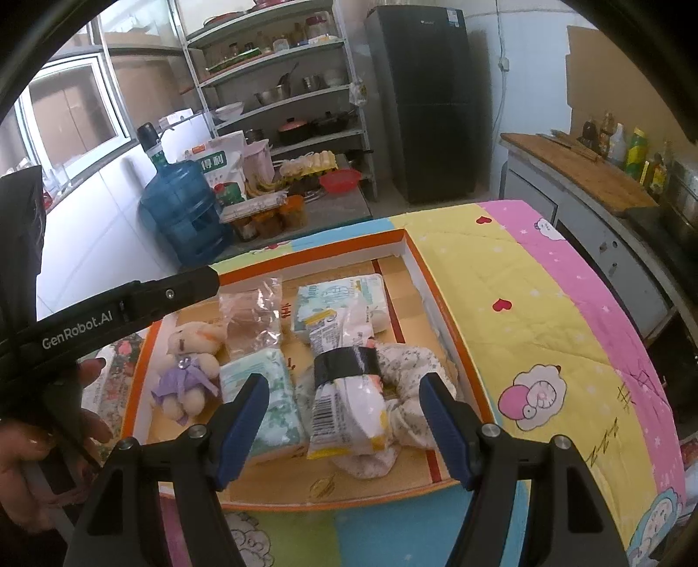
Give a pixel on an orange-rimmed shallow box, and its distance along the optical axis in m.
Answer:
(454,336), 0.180 m

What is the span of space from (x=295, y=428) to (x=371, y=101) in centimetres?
214.2

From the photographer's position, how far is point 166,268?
2.864 feet

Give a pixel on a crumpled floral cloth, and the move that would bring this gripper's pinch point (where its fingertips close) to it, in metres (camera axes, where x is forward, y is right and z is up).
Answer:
(410, 384), offset (0.025, 0.038, -0.012)

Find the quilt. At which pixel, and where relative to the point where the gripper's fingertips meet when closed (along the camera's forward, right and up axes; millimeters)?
[545,327], offset (59, 176, 16)

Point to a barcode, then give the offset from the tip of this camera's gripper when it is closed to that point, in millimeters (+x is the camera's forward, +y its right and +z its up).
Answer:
(326, 419), offset (14, -12, -29)

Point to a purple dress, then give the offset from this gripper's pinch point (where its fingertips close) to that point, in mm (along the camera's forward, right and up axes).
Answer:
(186, 371), offset (61, -134, -19)

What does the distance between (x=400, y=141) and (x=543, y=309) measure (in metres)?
1.701

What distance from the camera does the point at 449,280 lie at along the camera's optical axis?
9.76 inches

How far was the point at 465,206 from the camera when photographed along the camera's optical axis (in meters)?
0.330

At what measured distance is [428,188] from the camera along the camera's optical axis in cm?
174.0

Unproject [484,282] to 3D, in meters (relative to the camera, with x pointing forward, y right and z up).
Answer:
(0.236, 0.135, 0.021)

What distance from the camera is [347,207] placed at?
943 millimetres

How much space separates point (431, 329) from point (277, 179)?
4.157 ft

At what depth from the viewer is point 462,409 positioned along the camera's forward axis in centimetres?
8.4

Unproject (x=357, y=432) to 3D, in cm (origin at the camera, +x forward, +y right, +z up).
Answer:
(13.3, 0.6, -6.9)

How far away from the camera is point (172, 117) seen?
0.912m

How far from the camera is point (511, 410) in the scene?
0.155 m

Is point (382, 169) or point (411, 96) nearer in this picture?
point (411, 96)

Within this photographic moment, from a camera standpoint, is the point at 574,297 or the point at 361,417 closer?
the point at 361,417

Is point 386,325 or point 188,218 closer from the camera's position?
point 386,325

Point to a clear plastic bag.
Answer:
(253, 314)
